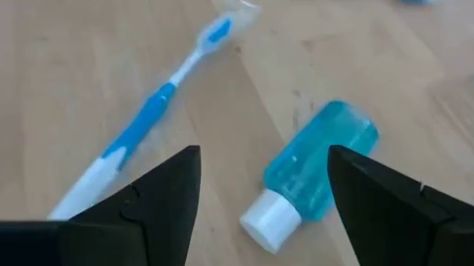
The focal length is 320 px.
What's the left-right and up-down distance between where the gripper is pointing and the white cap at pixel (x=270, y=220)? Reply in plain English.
Approximately 0.007 metres to the right and 0.047 metres down.
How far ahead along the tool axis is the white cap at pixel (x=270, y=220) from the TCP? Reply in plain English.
0.023 metres along the approach axis.
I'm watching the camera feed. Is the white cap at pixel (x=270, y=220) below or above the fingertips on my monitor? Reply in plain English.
In the photo, the white cap at pixel (x=270, y=220) is below the fingertips.
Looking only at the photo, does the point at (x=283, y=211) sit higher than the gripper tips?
No.
